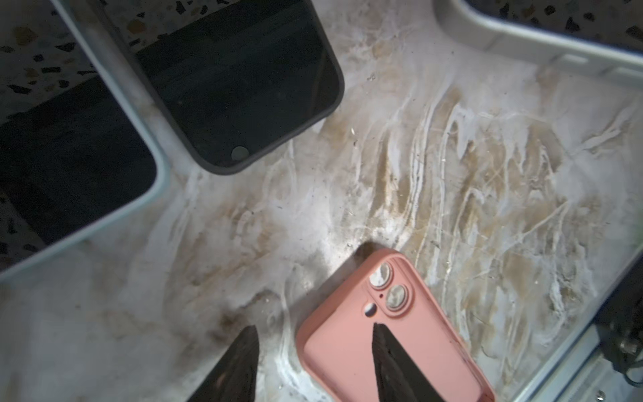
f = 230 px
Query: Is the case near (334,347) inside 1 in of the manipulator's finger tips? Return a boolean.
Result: false
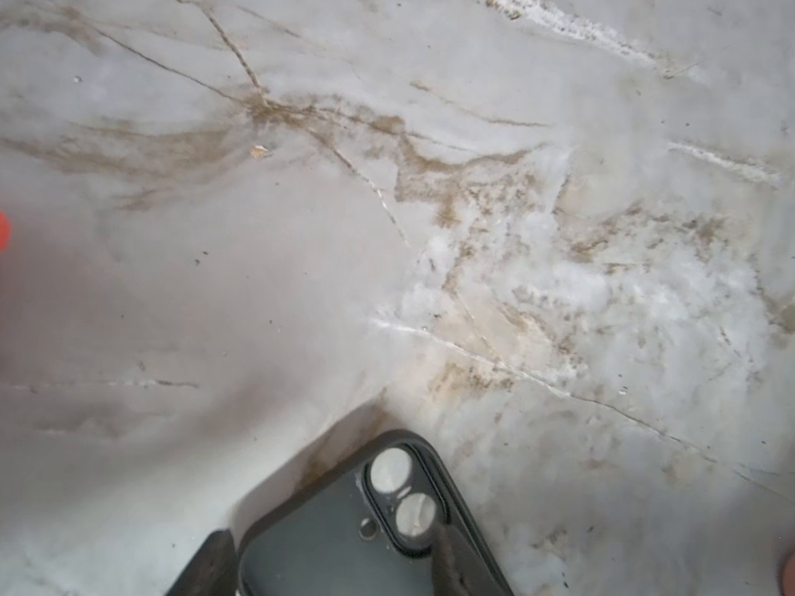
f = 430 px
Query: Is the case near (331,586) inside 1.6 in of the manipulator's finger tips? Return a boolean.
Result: false
